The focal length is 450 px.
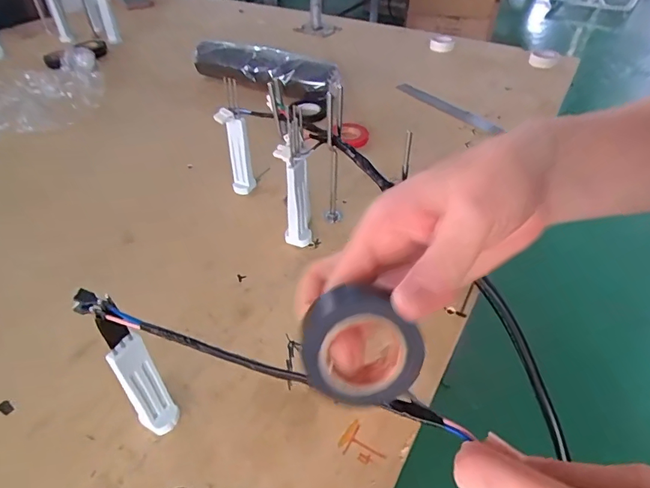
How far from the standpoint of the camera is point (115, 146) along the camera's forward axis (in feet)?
2.554

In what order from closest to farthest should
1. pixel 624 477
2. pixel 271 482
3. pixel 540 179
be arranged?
pixel 624 477 < pixel 540 179 < pixel 271 482

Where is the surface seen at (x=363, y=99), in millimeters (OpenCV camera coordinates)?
(81, -306, 950)

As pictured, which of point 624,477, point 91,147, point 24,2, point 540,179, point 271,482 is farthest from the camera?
point 24,2

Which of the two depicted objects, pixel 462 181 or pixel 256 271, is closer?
pixel 462 181

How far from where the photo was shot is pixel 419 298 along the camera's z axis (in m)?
0.187

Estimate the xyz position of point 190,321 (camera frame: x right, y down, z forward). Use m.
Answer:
(-0.125, 0.072, 0.417)

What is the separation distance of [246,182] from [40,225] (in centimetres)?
23.1

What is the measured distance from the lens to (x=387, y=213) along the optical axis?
208 millimetres

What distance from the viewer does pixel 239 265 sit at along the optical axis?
0.477 m

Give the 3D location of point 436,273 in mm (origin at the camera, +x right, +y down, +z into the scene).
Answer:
(48, 12, 192)

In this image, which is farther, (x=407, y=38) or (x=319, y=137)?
(x=407, y=38)

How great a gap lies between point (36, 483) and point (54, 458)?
17 mm

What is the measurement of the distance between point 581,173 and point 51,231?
497 mm

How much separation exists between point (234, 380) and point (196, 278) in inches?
5.61

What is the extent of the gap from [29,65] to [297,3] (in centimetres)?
145.1

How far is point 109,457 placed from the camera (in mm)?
327

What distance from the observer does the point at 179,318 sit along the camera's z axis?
1.369ft

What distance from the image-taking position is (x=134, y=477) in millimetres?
319

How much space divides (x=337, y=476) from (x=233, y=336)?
15.3cm

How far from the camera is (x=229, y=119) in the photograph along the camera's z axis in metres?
0.512

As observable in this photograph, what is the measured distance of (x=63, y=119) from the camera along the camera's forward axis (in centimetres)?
71.8
